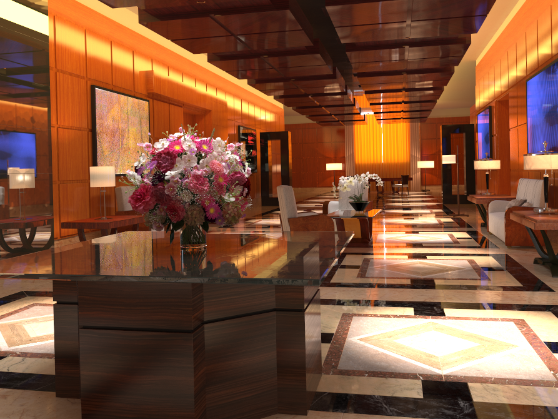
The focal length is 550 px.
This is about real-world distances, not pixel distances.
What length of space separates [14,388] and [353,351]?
196 centimetres

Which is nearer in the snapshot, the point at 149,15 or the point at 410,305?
the point at 410,305

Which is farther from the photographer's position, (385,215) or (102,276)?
(385,215)

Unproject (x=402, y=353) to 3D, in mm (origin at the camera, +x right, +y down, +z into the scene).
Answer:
(759, 886, 3482)

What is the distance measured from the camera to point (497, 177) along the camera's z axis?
12.6m

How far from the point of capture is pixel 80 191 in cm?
841

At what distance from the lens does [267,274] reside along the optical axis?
2.16 m

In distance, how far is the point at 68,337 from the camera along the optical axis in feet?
9.46

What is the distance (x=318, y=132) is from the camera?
97.7 feet

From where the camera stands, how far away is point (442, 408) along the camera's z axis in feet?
8.85

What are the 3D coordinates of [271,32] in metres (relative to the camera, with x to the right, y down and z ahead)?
(-0.12, -2.73, 8.39)

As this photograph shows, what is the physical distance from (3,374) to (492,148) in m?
12.0

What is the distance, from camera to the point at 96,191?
8.85m

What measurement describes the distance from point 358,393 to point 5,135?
5.65m

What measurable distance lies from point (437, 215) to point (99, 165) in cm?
817

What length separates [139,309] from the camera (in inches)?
92.5

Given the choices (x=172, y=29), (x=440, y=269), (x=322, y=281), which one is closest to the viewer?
(x=322, y=281)

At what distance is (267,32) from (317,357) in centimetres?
647

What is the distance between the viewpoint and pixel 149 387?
2.36m

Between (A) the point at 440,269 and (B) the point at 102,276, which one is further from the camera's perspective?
(A) the point at 440,269

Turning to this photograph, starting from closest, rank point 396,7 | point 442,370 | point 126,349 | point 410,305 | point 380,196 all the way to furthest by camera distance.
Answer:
1. point 126,349
2. point 442,370
3. point 410,305
4. point 396,7
5. point 380,196

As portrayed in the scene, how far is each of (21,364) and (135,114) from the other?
7.21m

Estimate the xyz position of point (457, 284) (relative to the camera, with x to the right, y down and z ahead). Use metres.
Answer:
(1.73, 0.73, 5.46)
